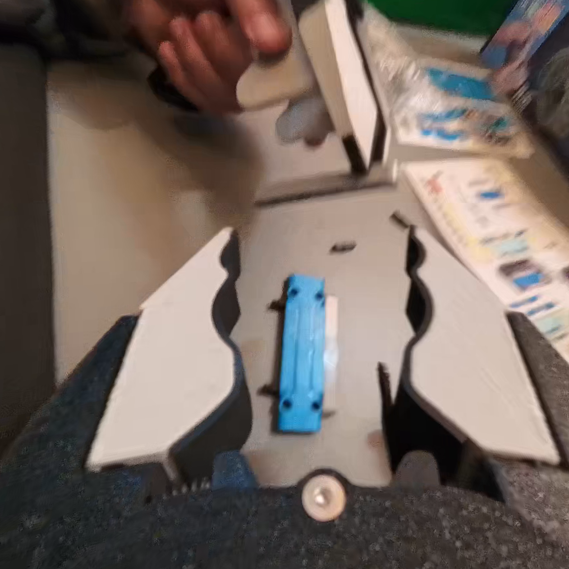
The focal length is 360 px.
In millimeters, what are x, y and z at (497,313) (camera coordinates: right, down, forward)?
(54, 7, 85)

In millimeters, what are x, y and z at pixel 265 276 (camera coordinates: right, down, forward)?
(-10, -6, 229)

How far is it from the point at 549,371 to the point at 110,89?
0.967 ft

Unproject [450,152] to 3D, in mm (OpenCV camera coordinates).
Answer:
(161, -127, 324)

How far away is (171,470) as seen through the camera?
0.220ft

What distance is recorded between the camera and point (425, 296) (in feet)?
0.310

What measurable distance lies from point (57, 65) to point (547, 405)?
321 mm

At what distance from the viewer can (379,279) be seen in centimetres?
24.8

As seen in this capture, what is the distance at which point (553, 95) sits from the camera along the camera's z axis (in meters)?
0.346

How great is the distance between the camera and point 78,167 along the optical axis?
0.747ft

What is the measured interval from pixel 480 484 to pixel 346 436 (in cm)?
14.9

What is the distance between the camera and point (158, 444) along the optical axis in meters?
0.067

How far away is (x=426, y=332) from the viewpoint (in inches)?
3.24

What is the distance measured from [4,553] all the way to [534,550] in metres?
0.070

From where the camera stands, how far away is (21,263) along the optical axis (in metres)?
0.186

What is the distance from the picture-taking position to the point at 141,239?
22.0cm
